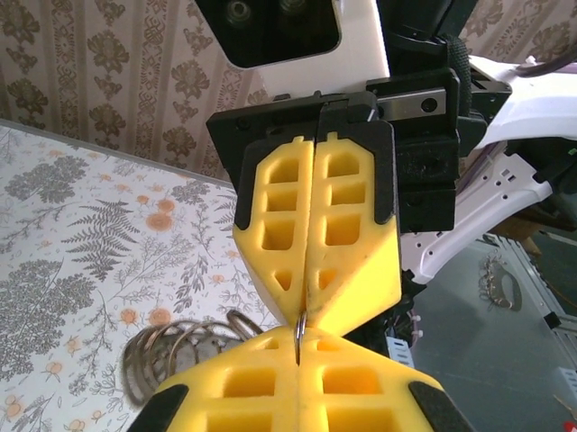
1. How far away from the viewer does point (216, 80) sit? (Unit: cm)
63.2 cm
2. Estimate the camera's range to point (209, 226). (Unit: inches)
24.2 in
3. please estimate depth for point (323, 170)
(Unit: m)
0.114 m
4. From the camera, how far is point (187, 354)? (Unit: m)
0.447 m
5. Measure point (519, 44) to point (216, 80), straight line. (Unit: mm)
529 mm
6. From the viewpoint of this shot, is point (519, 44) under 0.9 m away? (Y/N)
Y
